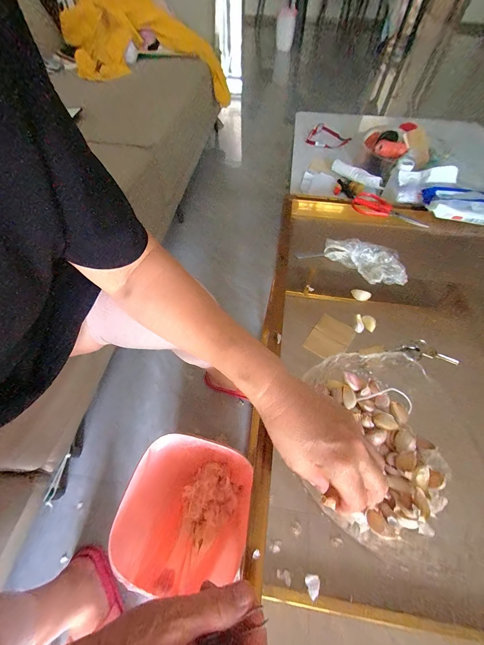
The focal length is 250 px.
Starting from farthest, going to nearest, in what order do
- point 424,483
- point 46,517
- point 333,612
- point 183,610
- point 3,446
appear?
point 46,517
point 333,612
point 3,446
point 424,483
point 183,610

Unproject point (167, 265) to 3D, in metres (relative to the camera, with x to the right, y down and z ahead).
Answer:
(-0.086, -0.066, 0.292)

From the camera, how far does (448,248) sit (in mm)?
633

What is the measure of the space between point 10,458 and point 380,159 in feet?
3.590

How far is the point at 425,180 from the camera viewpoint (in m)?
0.623

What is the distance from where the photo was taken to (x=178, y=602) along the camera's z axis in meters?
0.180

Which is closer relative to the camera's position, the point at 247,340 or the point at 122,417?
the point at 247,340

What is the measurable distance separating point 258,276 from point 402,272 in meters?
0.554

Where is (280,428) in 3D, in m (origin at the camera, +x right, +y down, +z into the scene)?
(0.035, 0.096, 0.227)

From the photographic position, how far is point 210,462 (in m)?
0.577

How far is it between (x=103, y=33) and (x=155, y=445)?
59.77 inches

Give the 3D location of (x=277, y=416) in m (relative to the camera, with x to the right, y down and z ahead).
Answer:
(0.032, 0.085, 0.229)

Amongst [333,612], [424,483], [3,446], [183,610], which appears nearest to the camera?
[183,610]

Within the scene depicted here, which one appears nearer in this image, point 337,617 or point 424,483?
point 424,483

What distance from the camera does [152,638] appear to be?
0.166m

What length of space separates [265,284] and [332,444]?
2.499 ft

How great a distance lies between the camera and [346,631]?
1.622ft

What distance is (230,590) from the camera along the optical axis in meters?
0.191

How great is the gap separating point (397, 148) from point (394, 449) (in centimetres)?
73.3

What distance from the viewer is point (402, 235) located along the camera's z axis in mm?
644

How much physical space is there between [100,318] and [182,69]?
1.442 meters

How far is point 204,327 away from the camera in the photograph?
0.268 meters

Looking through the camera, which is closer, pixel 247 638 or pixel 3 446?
pixel 247 638
